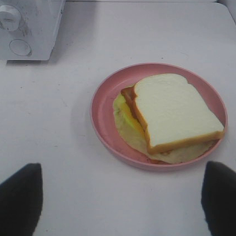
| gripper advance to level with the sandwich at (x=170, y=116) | 10.2 in |
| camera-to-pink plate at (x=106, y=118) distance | 17.5 in |
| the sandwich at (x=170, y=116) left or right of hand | right |
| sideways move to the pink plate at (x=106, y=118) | left by 0.8 in |
